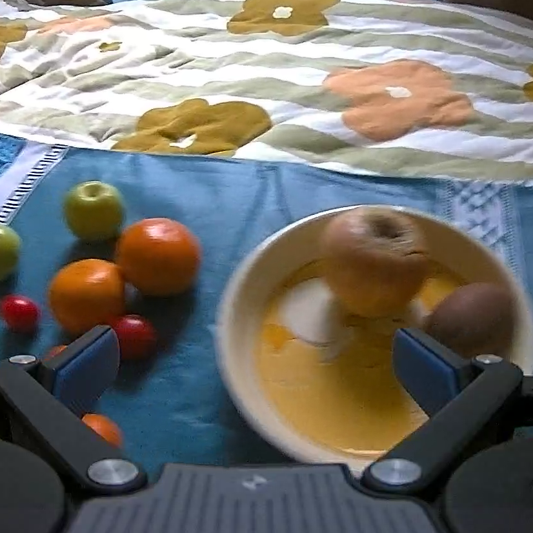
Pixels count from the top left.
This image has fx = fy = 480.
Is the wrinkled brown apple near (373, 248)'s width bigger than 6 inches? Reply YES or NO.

NO

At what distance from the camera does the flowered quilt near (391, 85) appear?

I'd estimate 34.3 inches.

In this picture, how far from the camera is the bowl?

Roughly 13.4 inches.

